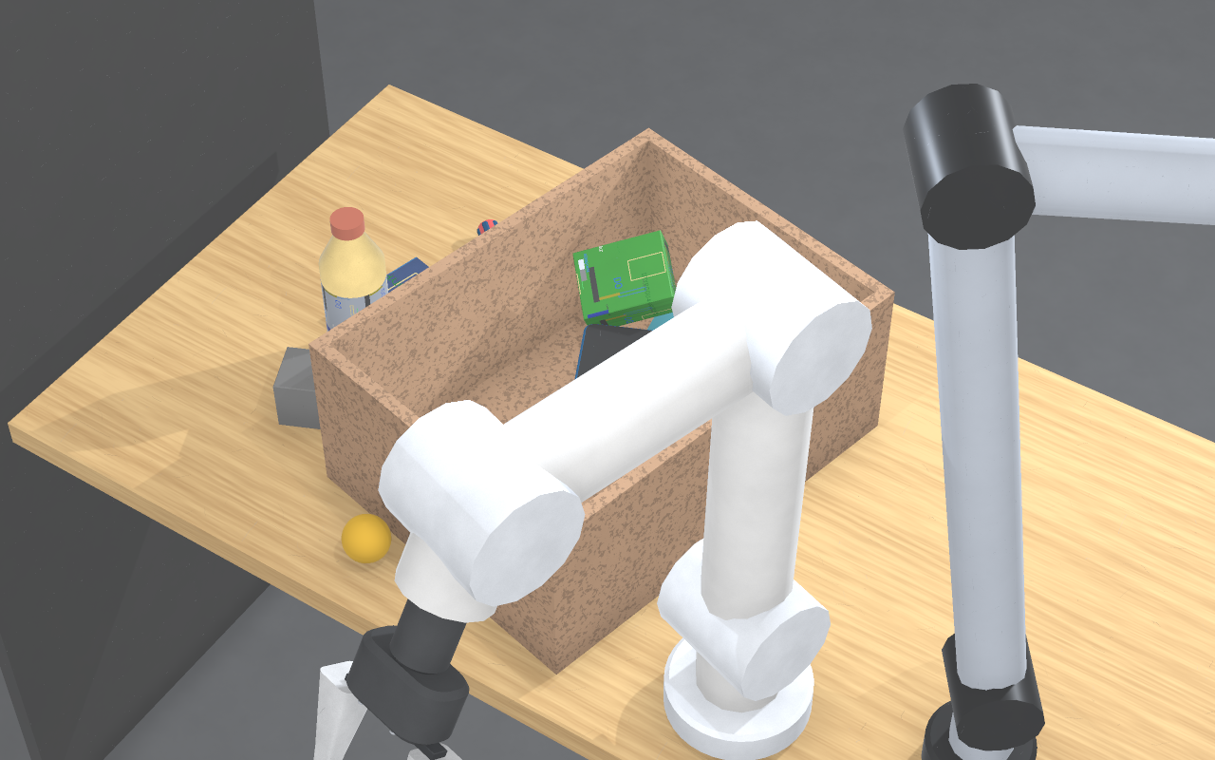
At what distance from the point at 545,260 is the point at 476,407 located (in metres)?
0.594

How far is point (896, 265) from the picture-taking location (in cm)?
322.5

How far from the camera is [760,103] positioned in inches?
136.77

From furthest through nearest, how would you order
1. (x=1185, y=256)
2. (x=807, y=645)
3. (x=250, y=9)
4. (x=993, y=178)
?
(x=1185, y=256) → (x=250, y=9) → (x=807, y=645) → (x=993, y=178)

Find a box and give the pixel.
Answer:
[626,280]

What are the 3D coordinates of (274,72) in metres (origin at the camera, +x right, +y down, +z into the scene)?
(-0.352, -0.325, 2.375)

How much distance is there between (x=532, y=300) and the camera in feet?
6.775

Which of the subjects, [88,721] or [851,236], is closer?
[88,721]

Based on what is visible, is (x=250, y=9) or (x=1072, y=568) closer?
(x=1072, y=568)

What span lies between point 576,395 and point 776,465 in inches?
7.53

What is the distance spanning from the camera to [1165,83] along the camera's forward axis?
3.506 metres

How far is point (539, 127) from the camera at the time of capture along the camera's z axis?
343.4 centimetres

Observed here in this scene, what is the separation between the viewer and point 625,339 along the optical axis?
1986 mm

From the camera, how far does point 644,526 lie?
5.986ft

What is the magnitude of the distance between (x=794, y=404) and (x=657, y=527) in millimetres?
363

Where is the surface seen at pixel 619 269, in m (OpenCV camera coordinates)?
(0.011, -0.099, 2.008)

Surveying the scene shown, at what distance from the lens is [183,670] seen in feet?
8.947

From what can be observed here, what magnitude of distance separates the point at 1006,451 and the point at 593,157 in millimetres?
1960
